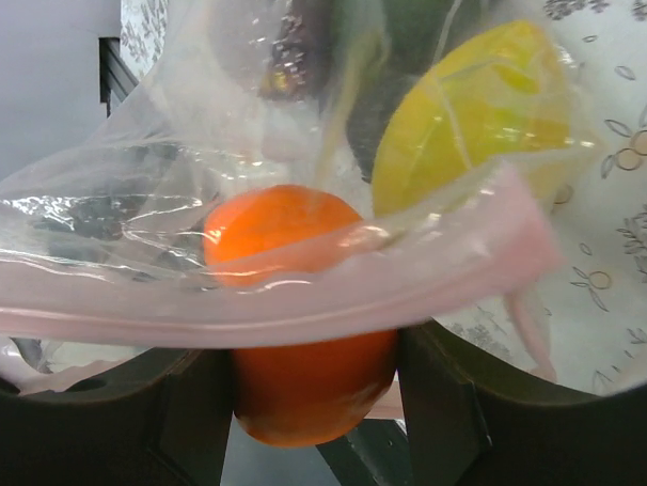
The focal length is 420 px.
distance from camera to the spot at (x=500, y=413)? ~5.7 centimetres
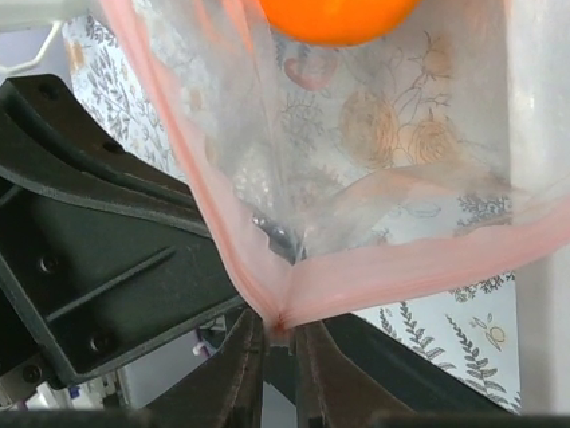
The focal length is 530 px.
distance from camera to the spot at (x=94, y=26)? ~51.8 centimetres
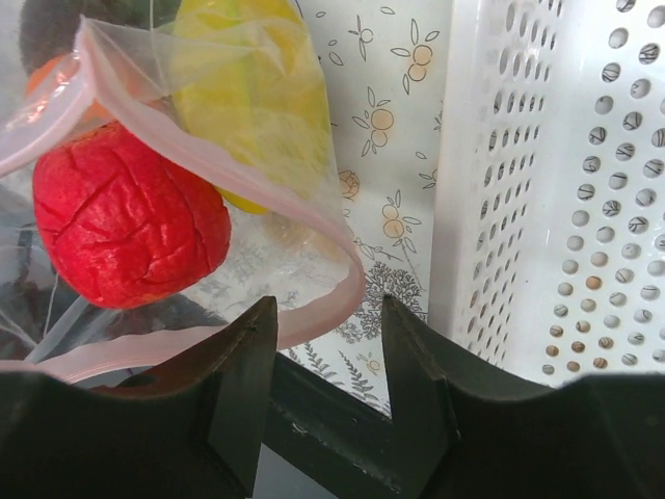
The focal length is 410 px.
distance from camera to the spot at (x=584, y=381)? ~3.7 centimetres
